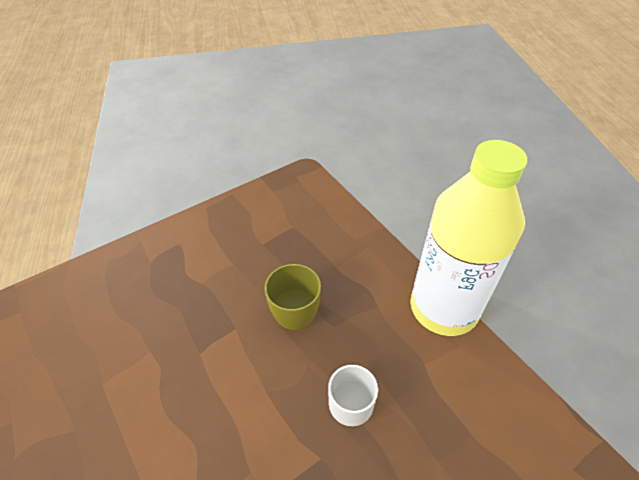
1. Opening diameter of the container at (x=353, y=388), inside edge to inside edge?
32 millimetres.
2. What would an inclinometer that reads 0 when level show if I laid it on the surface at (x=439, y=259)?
90°.
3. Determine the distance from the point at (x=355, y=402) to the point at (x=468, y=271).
129 millimetres.
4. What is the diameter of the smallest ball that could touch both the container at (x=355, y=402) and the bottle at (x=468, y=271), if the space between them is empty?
75 millimetres.
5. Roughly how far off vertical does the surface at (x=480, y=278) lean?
0°.
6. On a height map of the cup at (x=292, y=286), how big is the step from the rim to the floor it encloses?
31 millimetres.
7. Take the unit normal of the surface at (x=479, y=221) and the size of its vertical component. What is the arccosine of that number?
63°.
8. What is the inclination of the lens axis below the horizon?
50°.
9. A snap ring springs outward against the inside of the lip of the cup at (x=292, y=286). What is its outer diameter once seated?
43 millimetres.
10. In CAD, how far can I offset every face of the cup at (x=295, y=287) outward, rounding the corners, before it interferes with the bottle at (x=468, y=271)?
79 millimetres.
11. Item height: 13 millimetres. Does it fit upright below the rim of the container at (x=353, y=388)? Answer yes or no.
Yes.
